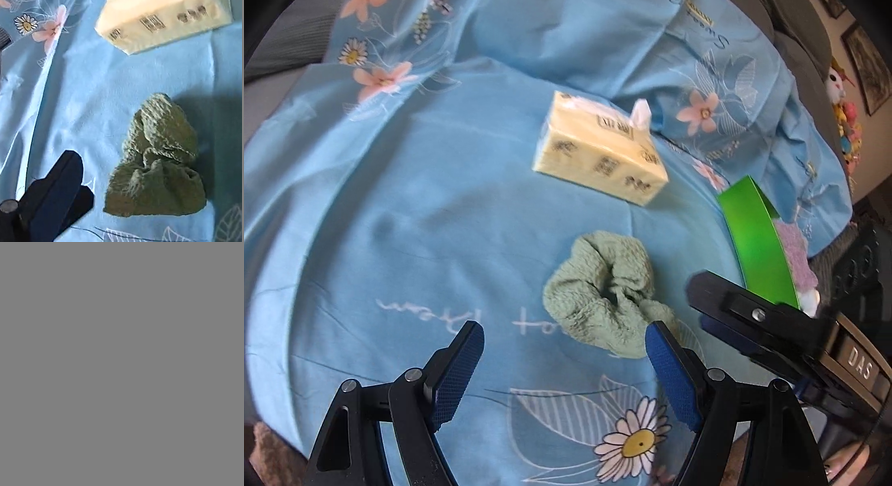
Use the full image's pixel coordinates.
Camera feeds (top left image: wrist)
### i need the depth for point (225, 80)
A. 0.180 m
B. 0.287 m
A.

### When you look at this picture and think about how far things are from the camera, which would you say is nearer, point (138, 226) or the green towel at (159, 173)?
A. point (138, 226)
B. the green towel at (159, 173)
B.

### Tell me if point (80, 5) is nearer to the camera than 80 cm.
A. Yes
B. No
A.

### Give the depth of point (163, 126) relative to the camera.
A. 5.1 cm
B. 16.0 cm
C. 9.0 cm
B.

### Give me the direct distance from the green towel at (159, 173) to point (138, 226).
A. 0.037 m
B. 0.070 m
B.

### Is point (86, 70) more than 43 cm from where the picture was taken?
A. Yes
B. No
B.

